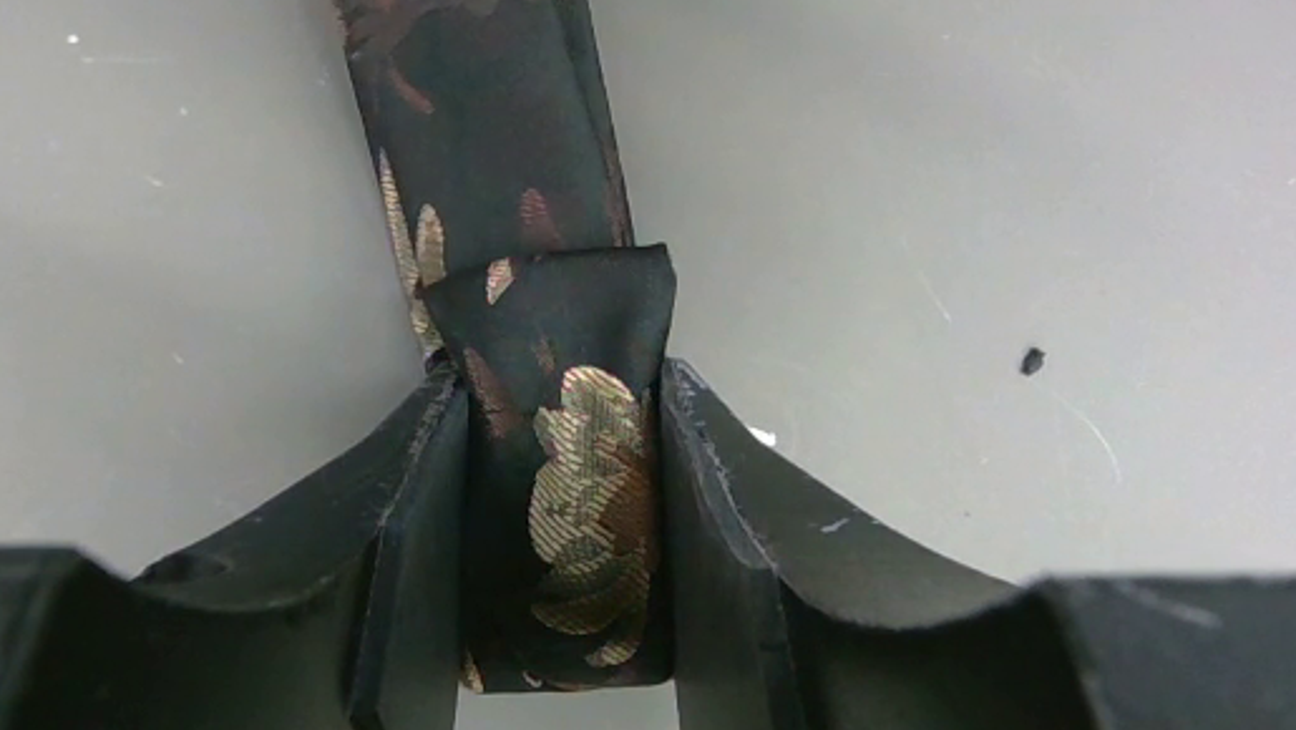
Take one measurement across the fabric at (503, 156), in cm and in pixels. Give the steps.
Actual size ~ 3.5 cm
Edges: (380, 184), (613, 132)
Size in the image = sqrt((613 - 380)**2 + (184 - 132)**2) = 239 px
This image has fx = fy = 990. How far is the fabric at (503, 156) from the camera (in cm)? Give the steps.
Depth = focal length * actual size / size in the image = 990 * 3.5 / 239 = 14.5 cm
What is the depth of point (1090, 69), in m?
0.152
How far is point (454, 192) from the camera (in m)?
0.141
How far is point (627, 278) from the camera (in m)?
0.135
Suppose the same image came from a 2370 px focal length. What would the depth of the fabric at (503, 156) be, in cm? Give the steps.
Depth = focal length * actual size / size in the image = 2370 * 3.5 / 239 = 34.7 cm
